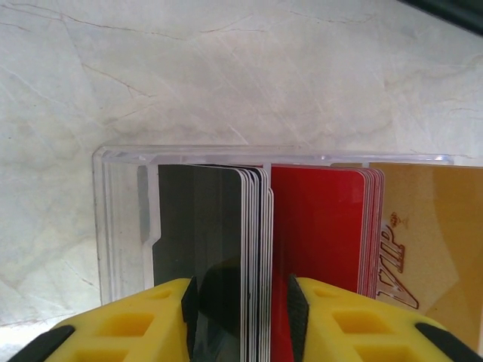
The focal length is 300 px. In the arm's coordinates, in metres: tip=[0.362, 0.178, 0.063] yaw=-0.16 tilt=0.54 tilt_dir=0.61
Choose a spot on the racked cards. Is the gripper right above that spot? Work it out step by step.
Racked cards: pixel (253, 226)
Spot straight below the gripper: (242, 293)
Error right in the image ≈ -0.003 m
Error up in the image ≈ 0.025 m
Image right, in the arm's axes = (cos(yaw), sin(yaw)) = (cos(-0.16), sin(-0.16)) = (0.987, -0.159)
Image up, in the arm's axes = (-sin(yaw), cos(yaw)) = (0.159, 0.987)
Move = error right * image right + error up * image up = -0.003 * (0.987, -0.159) + 0.025 * (0.159, 0.987) = (0.001, 0.025) m
New position = tip + move = (0.362, 0.178) + (0.001, 0.025) = (0.363, 0.203) m
Distance to move = sqrt(0.001^2 + 0.025^2) = 0.025 m
Lined up (within 0.02 m)? 0.025 >= 0.02, so no
